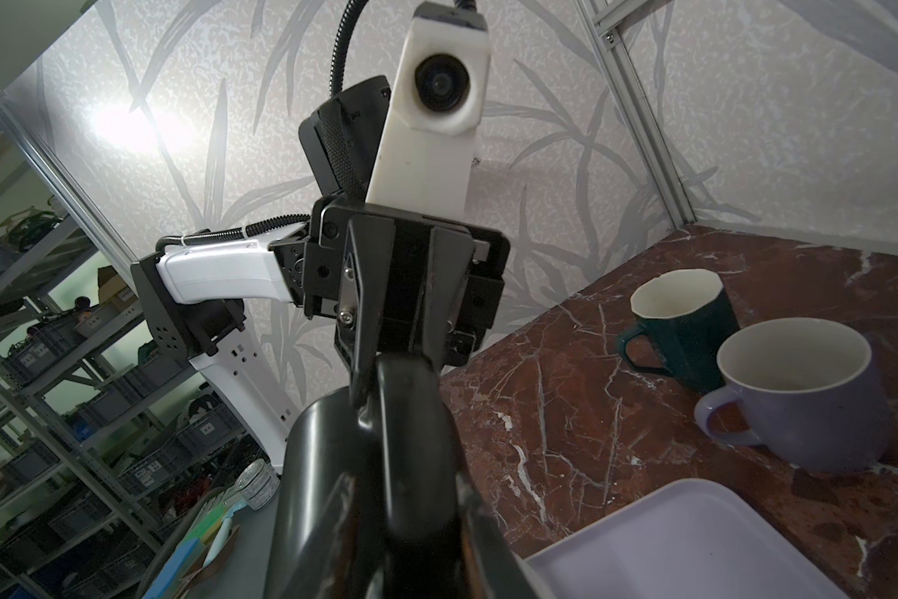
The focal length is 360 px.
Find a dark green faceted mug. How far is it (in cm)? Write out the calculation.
Position in the image: (676, 323)
Edges: (666, 375), (701, 269)
Size in pixels = √((701 - 666)² + (375 - 269)²) = 112 px
True size ≈ 11.7 cm
Depth = focal length · true size / size in pixels = 360 · 11.7 / 112 = 37.6 cm
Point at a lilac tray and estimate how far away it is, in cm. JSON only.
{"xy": [686, 544], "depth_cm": 30.1}
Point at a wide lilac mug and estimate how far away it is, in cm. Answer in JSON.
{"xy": [803, 401], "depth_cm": 26.5}
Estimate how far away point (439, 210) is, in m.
0.177
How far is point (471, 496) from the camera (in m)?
0.082
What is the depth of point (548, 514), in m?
0.393
